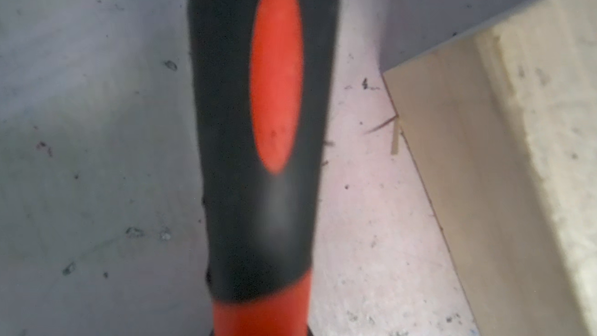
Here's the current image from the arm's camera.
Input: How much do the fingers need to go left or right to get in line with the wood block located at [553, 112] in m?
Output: Right: 0.064m
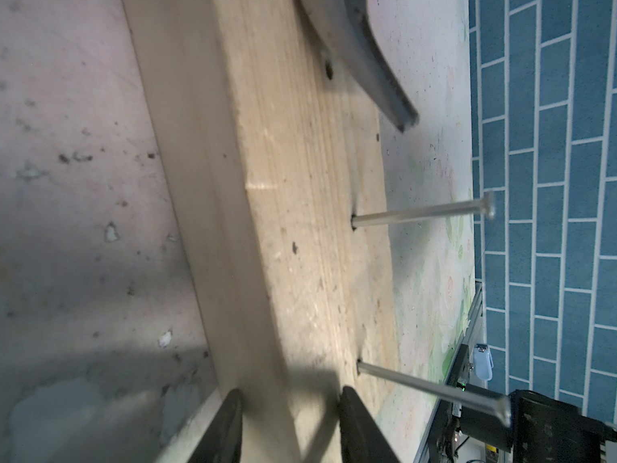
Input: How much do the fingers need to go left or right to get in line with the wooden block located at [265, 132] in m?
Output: Left: 0.007m
